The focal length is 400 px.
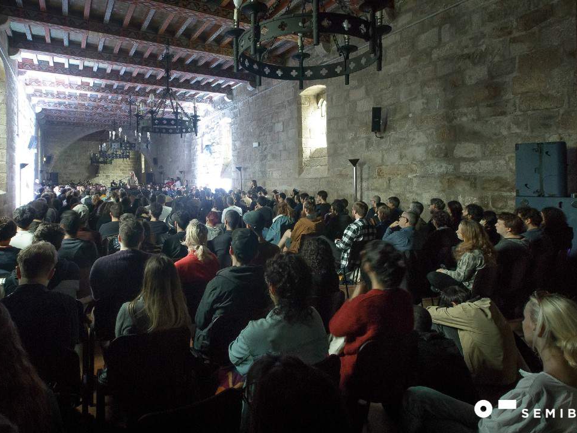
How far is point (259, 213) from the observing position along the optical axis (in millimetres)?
5701

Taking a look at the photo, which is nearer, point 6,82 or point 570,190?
point 570,190

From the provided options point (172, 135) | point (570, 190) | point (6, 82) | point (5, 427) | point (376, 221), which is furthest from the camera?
point (172, 135)

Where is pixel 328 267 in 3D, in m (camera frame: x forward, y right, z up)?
(2.65, 0.25, -0.33)

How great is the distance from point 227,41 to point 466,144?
5.73m

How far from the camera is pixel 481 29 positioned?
6.15 meters

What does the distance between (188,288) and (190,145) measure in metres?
16.2

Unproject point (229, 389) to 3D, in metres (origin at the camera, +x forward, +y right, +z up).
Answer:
(1.33, -0.20, -0.57)

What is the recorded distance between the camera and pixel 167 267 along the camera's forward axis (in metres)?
1.98

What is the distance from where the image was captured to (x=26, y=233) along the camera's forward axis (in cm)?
342

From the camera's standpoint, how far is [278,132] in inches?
431

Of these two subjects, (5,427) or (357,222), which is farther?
(357,222)

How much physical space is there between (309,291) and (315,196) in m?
7.77

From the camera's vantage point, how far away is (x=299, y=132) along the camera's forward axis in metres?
10.2

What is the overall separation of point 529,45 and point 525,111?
2.78 ft

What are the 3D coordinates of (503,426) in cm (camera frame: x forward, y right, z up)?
(145, 73, -72)

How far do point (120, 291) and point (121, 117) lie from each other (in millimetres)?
17906

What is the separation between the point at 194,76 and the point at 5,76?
5.08 metres

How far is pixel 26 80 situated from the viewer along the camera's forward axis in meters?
11.5

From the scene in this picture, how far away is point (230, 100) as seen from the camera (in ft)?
44.8

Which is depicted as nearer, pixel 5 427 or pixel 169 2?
pixel 5 427

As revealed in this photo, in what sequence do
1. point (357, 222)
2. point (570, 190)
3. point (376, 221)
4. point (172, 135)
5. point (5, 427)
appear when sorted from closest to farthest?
point (5, 427), point (357, 222), point (570, 190), point (376, 221), point (172, 135)

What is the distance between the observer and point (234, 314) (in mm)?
2220
